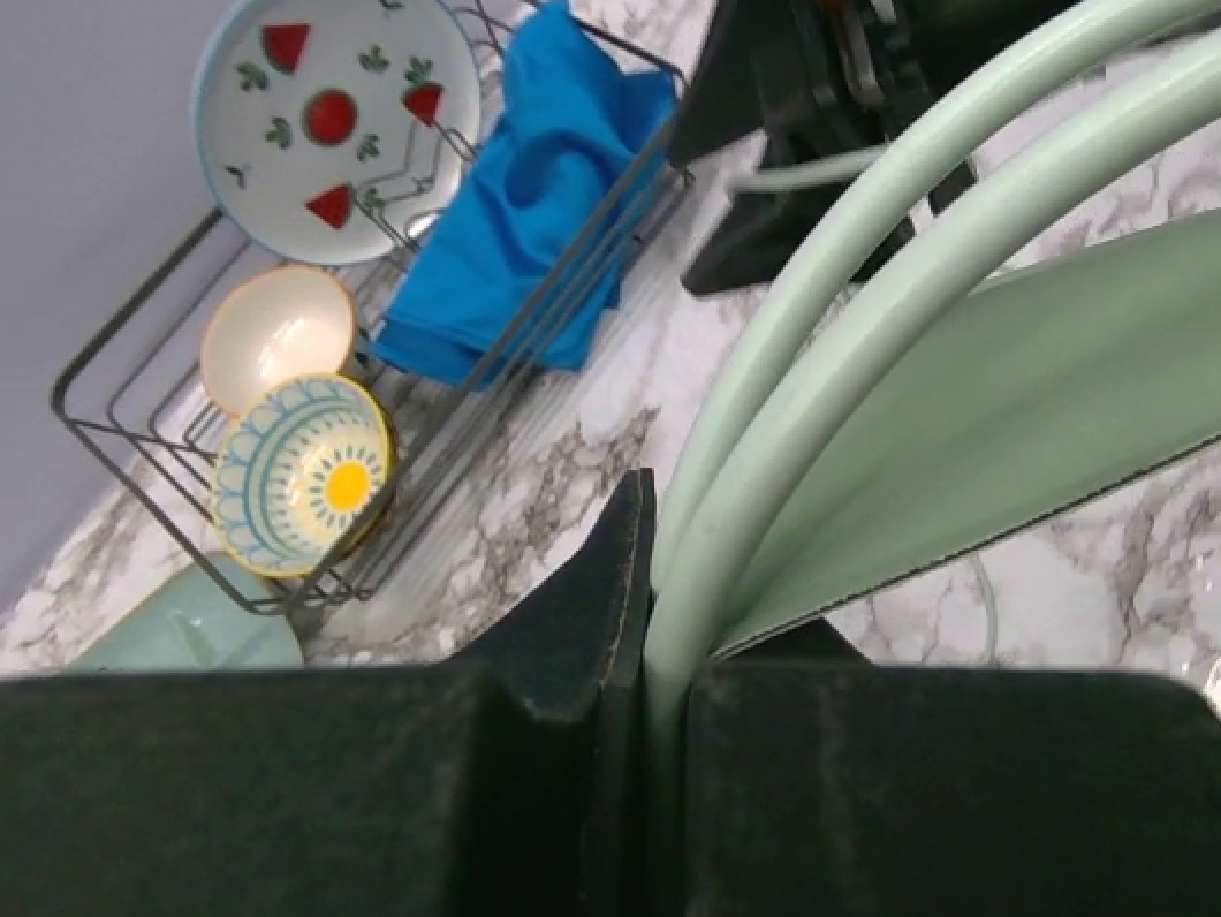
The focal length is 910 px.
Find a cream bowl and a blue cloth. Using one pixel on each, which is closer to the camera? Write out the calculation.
Cream bowl: pixel (291, 323), depth ≈ 62.8 cm
Blue cloth: pixel (577, 120), depth ≈ 54.9 cm
Depths: 54.9 < 62.8
Closer to the camera: blue cloth
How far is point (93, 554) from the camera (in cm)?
65.9
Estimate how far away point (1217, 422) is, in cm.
7.4
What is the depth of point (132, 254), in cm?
60.8
